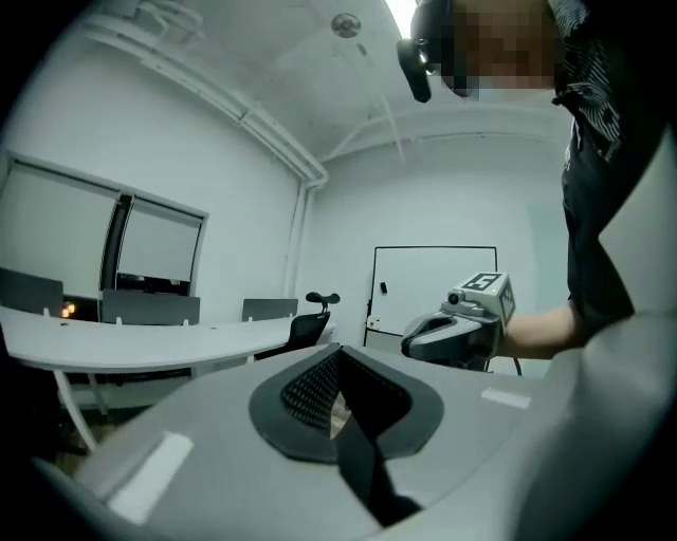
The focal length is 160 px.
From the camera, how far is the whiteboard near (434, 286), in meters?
1.364 meters.
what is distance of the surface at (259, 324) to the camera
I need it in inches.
59.1 inches.
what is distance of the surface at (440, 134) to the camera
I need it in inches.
58.4 inches.
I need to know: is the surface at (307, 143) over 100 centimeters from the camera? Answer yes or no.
Yes.
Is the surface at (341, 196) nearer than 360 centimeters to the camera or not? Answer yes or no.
Yes.
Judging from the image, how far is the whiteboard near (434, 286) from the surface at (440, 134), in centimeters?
195.5 centimeters.
